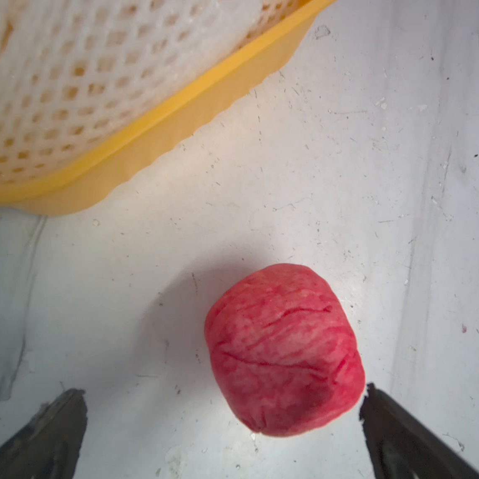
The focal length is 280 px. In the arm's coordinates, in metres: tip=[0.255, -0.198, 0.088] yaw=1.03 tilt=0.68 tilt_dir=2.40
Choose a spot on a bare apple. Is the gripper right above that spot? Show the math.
Bare apple: pixel (283, 351)
Spot straight below the gripper: (220, 387)
Error right in the picture: about 0.023 m
Error up in the picture: about 0.015 m
Picture right, in the arm's axes = (cos(yaw), sin(yaw)) = (cos(1.03), sin(1.03)) = (0.515, 0.857)
Picture up, in the arm's axes = (-sin(yaw), cos(yaw)) = (-0.857, 0.515)
Move = error right * picture right + error up * picture up = 0.023 * (0.515, 0.857) + 0.015 * (-0.857, 0.515) = (-0.001, 0.027) m
New position = tip + move = (0.255, -0.198) + (-0.001, 0.027) = (0.254, -0.171) m
Length of the move = sqrt((-0.001)^2 + 0.027^2) = 0.027 m
Lined up (within 0.02 m)? 0.027 >= 0.02, so no
